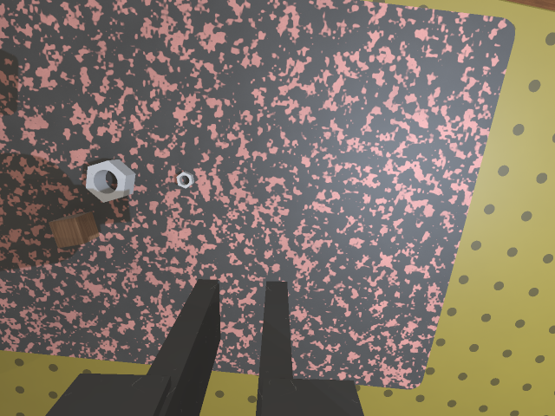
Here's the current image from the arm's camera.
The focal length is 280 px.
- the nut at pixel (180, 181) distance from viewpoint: 25.2 cm
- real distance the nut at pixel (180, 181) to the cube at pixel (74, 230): 9.8 cm
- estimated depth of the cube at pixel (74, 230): 24.3 cm
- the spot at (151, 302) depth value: 28.5 cm
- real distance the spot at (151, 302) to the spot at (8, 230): 14.9 cm
